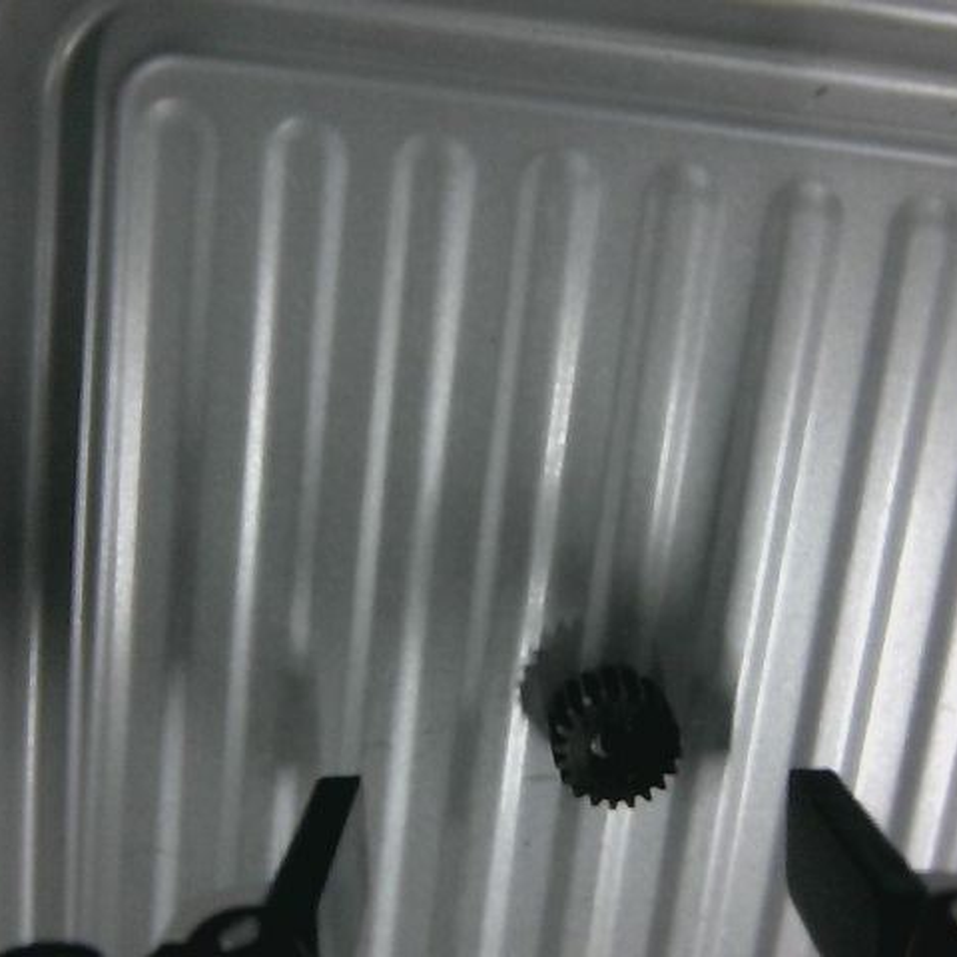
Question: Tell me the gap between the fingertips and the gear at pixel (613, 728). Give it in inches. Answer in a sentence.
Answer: The distance separating the gear at pixel (613, 728) from the fingertips is 0.7 inches.

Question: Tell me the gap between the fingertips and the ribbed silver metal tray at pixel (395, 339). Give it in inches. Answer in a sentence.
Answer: The distance separating the ribbed silver metal tray at pixel (395, 339) from the fingertips is 3.4 inches.

